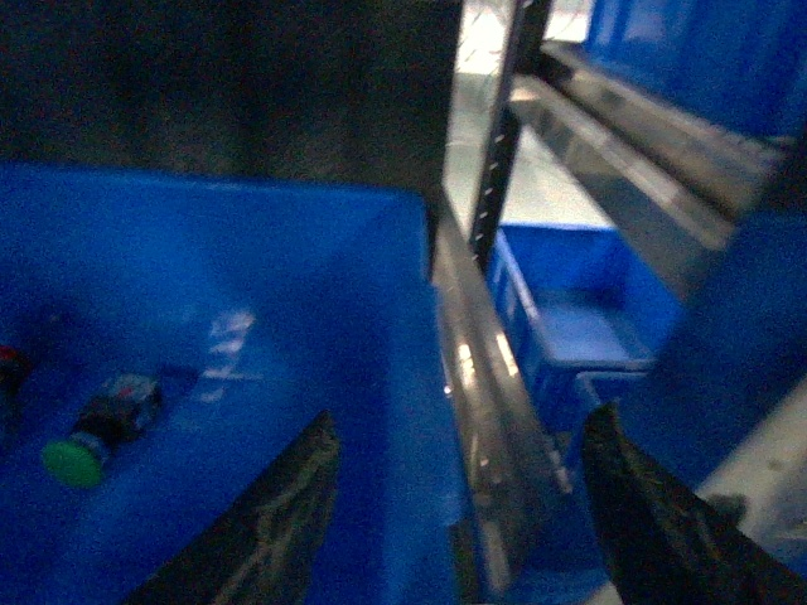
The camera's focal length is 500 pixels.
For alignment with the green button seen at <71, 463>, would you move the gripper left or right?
Left
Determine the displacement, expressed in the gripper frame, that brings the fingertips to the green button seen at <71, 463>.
218 mm left; 161 mm down; 136 mm forward
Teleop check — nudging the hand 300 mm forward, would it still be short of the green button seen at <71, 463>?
No
